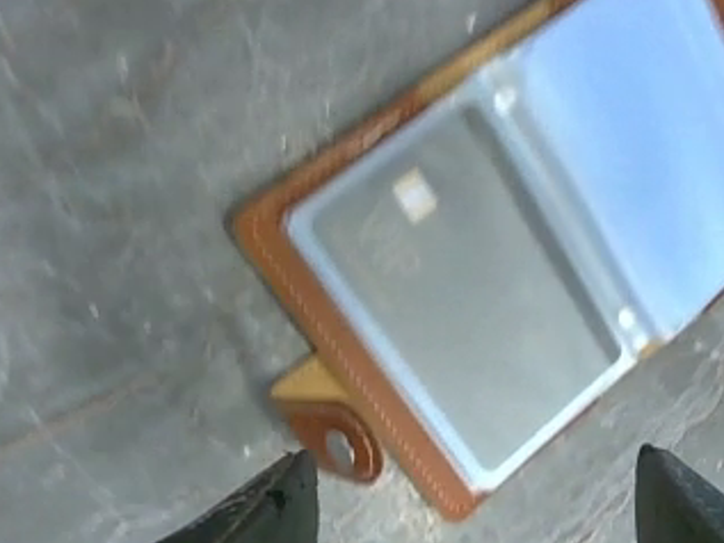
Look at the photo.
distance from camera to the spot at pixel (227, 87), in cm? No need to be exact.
Approximately 22 cm.
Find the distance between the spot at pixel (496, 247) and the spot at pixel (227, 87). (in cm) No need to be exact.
Straight line: 8 cm.
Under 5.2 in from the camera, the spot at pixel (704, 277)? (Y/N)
N.
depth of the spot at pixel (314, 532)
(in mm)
It's about 143 mm away.
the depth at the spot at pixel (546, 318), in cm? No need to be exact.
Around 24 cm.
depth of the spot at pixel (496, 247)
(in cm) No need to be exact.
The camera is 23 cm from the spot at pixel (496, 247).
